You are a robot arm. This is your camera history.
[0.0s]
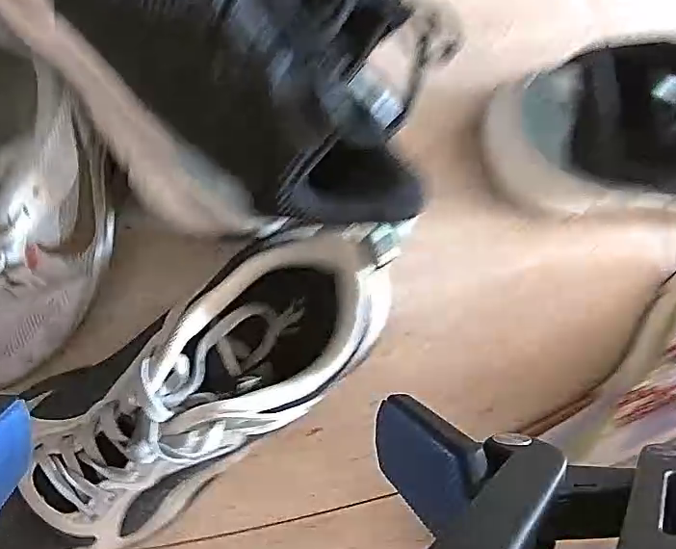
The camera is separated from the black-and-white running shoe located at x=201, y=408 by 0.293 meters.
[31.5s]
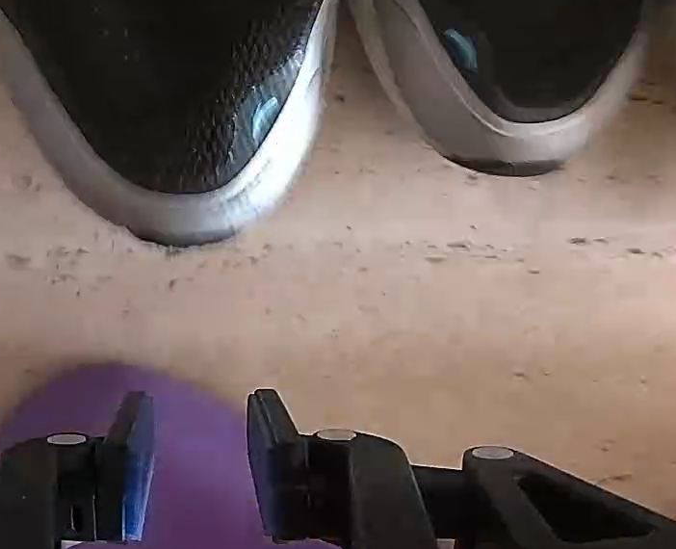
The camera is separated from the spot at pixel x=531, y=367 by 0.219 meters.
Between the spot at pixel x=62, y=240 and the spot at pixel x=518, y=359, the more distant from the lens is the spot at pixel x=518, y=359.
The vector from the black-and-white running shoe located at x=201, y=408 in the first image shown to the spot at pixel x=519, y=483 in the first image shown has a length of 0.224 meters.
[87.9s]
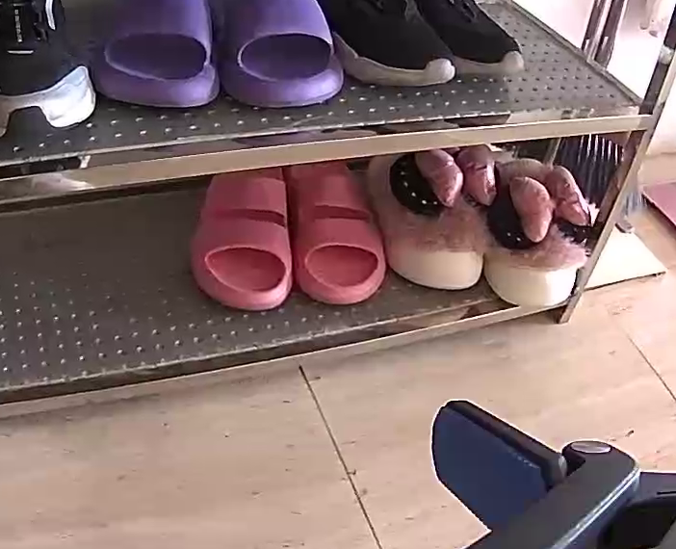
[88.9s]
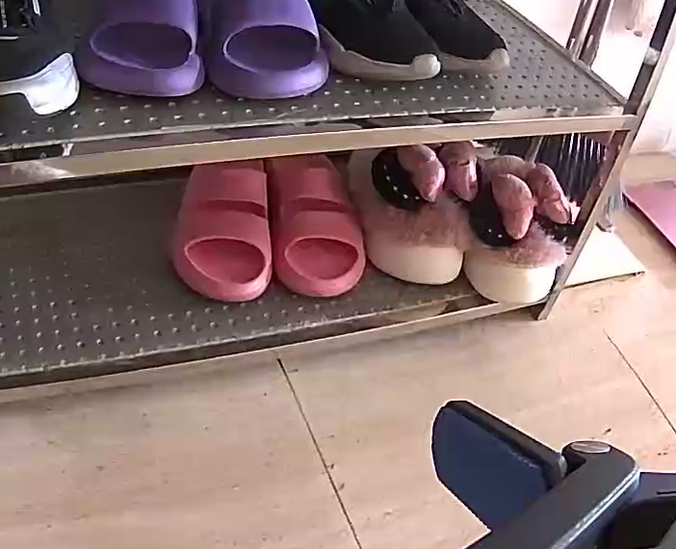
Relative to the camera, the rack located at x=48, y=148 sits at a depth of 0.489 meters.
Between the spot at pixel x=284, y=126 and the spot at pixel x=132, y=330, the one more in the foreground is the spot at pixel x=284, y=126.
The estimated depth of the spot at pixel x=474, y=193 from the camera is 0.825 meters.
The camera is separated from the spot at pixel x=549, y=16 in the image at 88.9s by 1.023 meters.
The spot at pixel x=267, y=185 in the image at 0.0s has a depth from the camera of 0.222 meters.
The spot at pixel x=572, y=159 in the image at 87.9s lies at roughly 0.854 meters from the camera.
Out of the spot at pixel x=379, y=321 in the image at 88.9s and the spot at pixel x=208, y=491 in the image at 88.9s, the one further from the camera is the spot at pixel x=379, y=321 in the image at 88.9s.
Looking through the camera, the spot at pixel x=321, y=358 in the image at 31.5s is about 0.208 meters away.
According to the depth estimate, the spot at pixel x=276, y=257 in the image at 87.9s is 0.792 meters from the camera.
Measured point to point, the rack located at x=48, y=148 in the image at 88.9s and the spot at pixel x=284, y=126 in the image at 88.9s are 0.187 meters apart.
